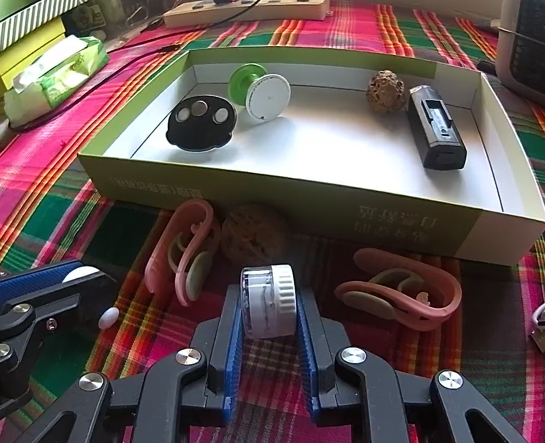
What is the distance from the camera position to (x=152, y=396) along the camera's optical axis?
6.2cm

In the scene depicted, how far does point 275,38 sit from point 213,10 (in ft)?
0.498

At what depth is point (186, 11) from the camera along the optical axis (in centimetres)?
40.1

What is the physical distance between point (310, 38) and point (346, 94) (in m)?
0.138

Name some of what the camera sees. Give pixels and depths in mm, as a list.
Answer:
- box [320, 204]: 129 mm
- little jar [266, 301]: 106 mm
- power strip [294, 9]: 363 mm

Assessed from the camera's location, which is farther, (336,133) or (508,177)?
(336,133)

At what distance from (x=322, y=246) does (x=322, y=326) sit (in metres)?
0.057

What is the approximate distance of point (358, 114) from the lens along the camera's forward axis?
8.19 inches

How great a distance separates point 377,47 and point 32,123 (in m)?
0.397

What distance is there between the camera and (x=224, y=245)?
13.6cm

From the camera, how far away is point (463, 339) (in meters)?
0.111

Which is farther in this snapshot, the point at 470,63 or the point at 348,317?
the point at 470,63

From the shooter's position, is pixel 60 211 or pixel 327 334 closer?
pixel 327 334

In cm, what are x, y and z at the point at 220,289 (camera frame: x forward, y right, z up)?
(13.9, -2.3, -3.0)

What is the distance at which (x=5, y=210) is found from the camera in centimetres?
19.3

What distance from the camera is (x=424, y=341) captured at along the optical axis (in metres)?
0.114

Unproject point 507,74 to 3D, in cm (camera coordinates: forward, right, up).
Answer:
(21.7, 22.3, 13.6)

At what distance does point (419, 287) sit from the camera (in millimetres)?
115
